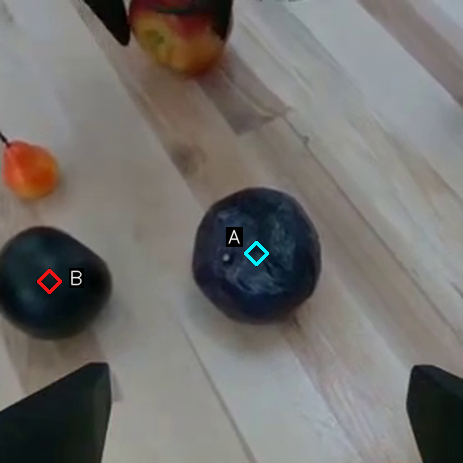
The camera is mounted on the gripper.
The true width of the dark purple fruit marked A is 0.060 m.
